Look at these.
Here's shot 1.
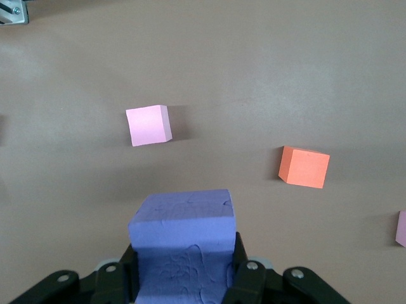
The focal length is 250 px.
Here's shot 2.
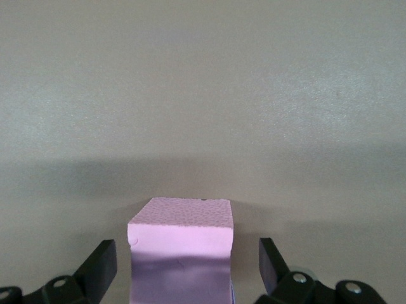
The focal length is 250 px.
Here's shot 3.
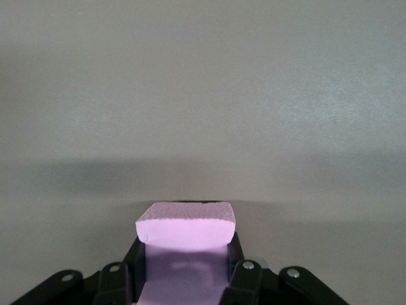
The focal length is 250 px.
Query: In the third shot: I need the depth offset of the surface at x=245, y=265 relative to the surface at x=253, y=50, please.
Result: Around -87 mm, I think.
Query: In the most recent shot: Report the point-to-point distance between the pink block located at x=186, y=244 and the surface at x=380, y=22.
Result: 224 mm or so.
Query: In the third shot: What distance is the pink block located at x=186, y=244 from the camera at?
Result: Estimated at 134 mm.
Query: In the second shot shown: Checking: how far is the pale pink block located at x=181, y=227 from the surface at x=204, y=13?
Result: It's about 152 mm.
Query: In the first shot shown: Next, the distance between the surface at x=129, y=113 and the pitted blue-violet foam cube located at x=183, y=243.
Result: Estimated: 324 mm.
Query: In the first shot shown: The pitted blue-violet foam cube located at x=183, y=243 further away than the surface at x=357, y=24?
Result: No
